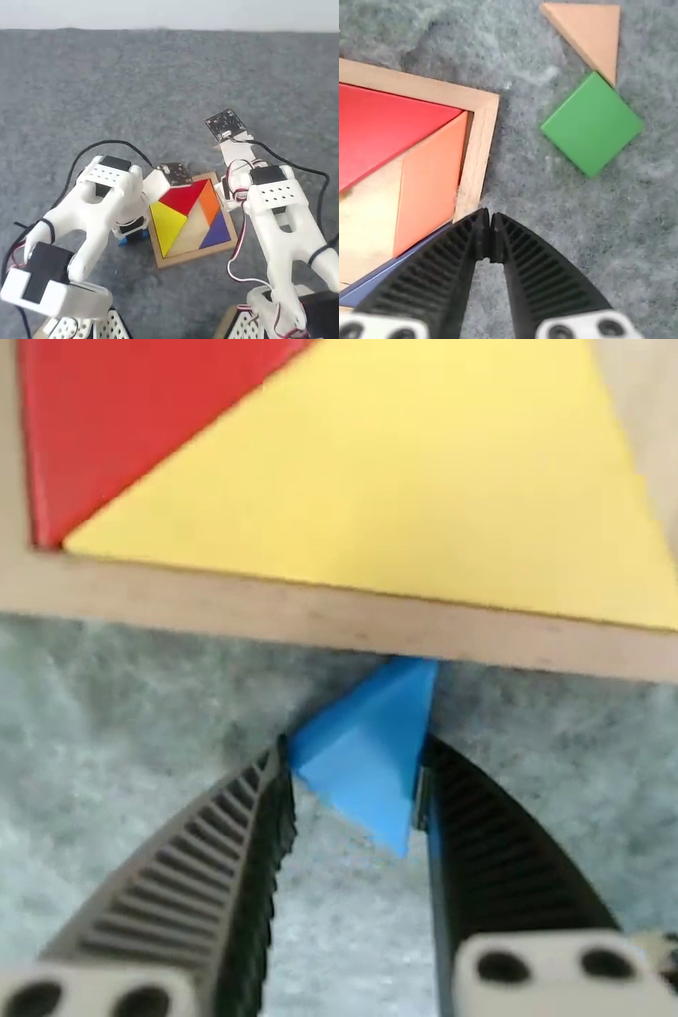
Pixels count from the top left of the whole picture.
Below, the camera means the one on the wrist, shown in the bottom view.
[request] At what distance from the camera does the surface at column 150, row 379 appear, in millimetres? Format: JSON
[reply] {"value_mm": 76}
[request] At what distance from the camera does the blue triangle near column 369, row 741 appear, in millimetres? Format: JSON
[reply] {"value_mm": 113}
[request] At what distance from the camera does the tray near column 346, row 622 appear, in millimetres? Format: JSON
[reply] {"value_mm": 97}
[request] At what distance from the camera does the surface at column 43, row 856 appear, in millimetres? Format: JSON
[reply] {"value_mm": 132}
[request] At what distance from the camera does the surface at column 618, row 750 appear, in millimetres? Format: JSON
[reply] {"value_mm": 131}
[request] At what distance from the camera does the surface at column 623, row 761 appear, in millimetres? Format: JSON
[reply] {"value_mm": 133}
